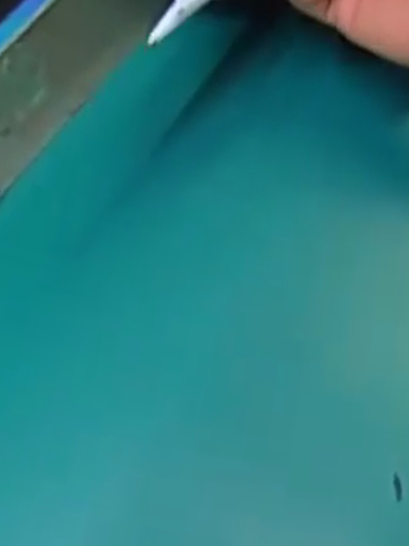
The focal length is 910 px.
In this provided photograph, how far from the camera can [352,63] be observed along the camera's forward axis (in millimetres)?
393

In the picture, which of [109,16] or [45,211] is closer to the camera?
[45,211]

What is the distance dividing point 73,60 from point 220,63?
74 millimetres

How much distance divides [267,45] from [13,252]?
0.454 feet

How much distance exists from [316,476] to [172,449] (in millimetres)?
64

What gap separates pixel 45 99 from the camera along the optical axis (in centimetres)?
40.8

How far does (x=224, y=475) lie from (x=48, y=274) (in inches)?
4.54

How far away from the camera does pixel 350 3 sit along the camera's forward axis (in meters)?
0.364

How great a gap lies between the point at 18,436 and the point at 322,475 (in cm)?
13.2

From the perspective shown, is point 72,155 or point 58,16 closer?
point 72,155

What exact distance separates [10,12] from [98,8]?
42 mm

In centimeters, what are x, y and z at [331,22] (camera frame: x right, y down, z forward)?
(5.3, -10.6, 37.7)

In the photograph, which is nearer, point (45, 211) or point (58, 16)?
point (45, 211)

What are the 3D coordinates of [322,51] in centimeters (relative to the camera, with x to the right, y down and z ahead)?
(5.1, -9.6, 38.8)

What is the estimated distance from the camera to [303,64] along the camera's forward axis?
392 millimetres

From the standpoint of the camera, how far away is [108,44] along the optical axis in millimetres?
423

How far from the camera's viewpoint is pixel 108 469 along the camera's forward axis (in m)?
0.395

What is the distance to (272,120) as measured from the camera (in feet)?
1.334

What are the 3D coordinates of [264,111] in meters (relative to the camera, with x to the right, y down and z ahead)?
(0.027, -0.072, 0.404)

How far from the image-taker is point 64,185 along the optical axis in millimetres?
392

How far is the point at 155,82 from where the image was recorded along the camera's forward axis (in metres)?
0.387
